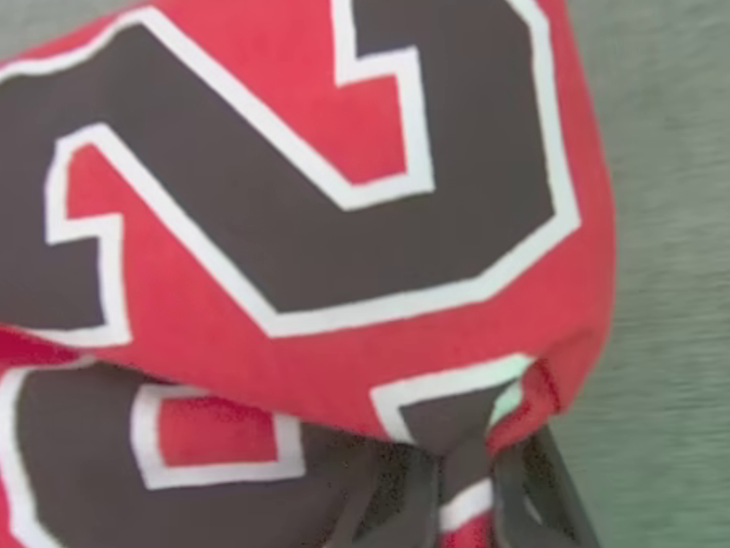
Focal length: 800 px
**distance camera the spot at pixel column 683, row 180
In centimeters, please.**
about 13.0 centimeters

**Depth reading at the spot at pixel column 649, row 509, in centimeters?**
about 12.2 centimeters

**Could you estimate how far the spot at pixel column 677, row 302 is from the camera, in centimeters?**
about 12.6 centimeters

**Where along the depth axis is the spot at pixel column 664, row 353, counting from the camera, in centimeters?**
about 12.5 centimeters

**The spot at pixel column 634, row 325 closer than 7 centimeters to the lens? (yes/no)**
no

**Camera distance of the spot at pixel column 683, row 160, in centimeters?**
about 13.0 centimeters

